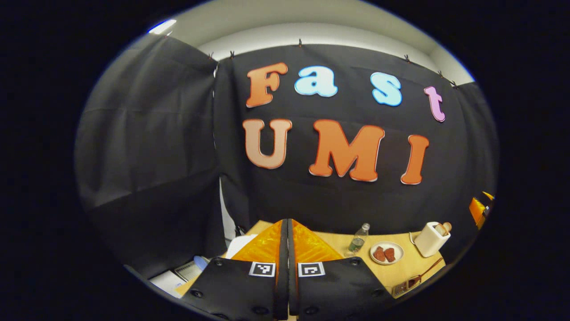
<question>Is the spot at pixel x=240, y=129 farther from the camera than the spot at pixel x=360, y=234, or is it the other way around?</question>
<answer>The spot at pixel x=240, y=129 is more distant.</answer>
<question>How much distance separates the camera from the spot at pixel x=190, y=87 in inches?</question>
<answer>It's 25.8 inches away.</answer>
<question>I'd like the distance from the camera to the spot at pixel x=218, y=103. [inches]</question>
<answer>Somewhere near 35.5 inches.</answer>
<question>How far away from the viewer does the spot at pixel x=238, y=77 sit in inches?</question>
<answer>Depth: 33.4 inches.</answer>
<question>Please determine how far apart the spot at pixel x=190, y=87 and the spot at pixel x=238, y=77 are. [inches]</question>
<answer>My estimate is 14.5 inches.</answer>
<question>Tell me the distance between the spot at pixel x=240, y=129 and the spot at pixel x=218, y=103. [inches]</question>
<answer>Around 12.3 inches, point to point.</answer>
